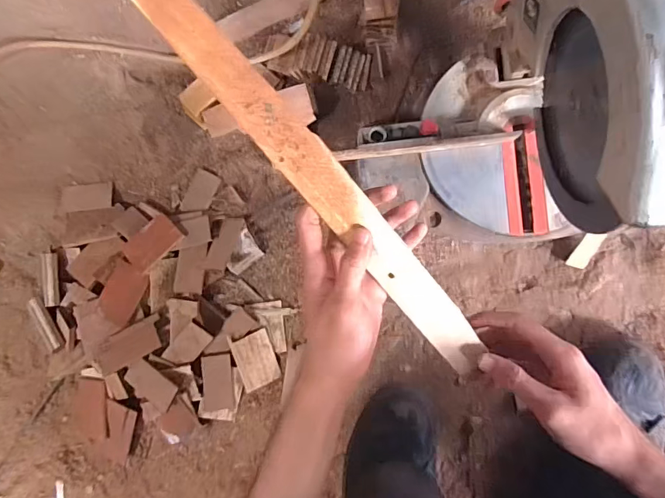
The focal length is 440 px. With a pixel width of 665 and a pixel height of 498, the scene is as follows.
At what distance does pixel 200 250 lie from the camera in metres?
0.58

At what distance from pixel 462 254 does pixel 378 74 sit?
9.99 inches

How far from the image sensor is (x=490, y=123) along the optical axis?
19.69 inches

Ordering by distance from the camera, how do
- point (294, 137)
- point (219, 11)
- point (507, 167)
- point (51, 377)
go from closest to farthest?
point (294, 137) → point (507, 167) → point (219, 11) → point (51, 377)

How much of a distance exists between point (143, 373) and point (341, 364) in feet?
1.15

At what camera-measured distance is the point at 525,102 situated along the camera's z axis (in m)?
0.49

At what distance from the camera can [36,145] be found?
0.61 metres

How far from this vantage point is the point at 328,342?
34.2 cm

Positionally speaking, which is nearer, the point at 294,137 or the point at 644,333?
the point at 294,137

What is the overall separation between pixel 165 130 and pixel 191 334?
0.931ft

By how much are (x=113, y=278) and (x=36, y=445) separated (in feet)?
0.93

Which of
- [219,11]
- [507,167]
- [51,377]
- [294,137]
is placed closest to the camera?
[294,137]

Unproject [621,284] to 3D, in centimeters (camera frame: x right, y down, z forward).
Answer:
(34.3, 3.8, 54.9)

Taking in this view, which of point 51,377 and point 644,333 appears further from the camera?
point 51,377

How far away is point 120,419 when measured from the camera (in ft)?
2.02

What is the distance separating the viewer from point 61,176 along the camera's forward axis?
624mm

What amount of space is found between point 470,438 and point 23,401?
62.4 cm

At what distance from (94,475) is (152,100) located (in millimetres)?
524

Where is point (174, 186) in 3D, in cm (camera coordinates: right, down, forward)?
(-22.4, -9.0, 61.3)

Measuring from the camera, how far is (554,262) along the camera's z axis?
561 millimetres

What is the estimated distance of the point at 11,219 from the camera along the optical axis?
63.0 cm

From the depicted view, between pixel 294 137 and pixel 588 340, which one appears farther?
pixel 588 340

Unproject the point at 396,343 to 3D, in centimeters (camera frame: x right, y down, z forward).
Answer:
(8.1, 11.7, 59.3)
